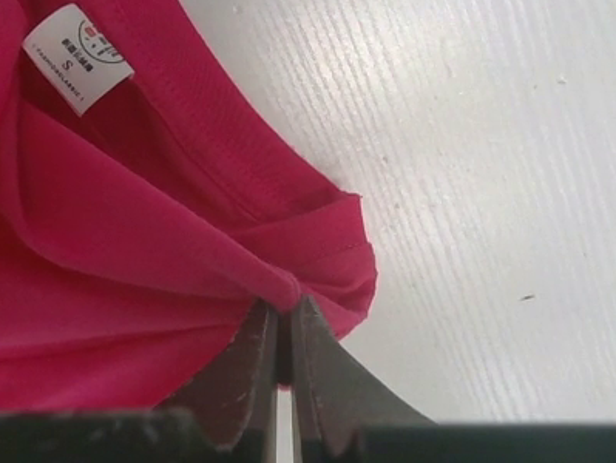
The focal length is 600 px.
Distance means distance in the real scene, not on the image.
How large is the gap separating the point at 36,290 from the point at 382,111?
12.6 cm

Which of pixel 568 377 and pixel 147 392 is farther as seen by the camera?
pixel 568 377

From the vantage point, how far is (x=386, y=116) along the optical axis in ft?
0.694

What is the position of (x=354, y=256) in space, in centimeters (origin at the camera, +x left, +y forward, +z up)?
(-1.6, 20.3, -0.8)

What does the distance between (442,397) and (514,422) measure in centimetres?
3.6

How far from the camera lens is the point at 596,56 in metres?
0.214

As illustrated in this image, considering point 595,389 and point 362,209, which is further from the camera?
point 595,389

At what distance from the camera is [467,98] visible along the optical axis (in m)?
0.213

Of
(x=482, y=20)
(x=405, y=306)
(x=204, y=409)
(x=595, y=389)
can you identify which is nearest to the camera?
(x=204, y=409)

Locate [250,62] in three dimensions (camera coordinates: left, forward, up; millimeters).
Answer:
(19, 201, 56)

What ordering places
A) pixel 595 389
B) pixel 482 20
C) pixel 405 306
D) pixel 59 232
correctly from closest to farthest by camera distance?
pixel 59 232
pixel 482 20
pixel 405 306
pixel 595 389

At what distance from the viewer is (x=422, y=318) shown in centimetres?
23.8

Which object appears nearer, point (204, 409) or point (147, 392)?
point (204, 409)

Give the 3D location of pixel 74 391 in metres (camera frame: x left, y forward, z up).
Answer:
(0.073, 0.188, -0.050)

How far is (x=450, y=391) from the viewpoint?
9.84 inches

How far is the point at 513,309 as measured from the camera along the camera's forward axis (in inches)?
9.49

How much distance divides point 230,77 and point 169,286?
74 millimetres

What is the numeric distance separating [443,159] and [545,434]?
0.629 feet

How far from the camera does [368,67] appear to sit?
8.09 inches

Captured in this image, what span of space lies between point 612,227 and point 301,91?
13.1 centimetres

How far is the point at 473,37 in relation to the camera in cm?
20.7

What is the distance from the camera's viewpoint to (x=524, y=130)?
0.219m

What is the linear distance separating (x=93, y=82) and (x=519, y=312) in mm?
178
